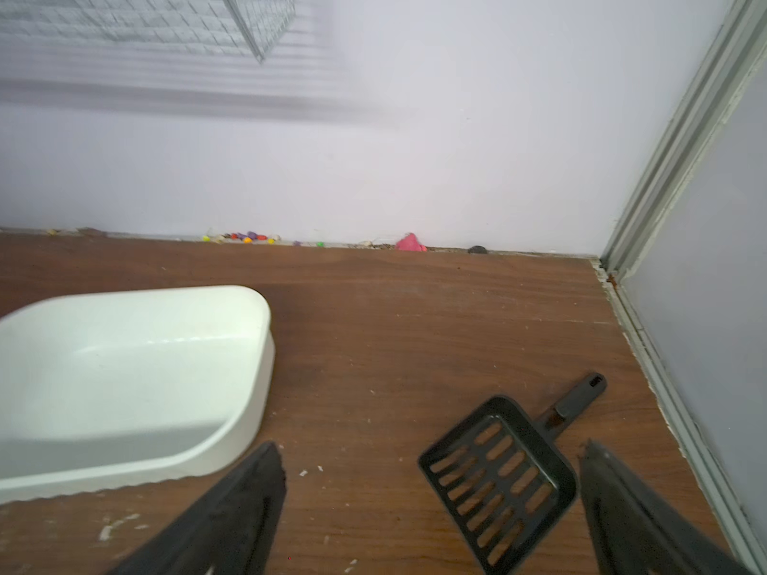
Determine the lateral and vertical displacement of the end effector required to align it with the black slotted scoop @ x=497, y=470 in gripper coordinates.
right: 6.2cm, then down: 19.0cm
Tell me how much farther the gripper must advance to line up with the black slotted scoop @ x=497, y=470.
13.0cm
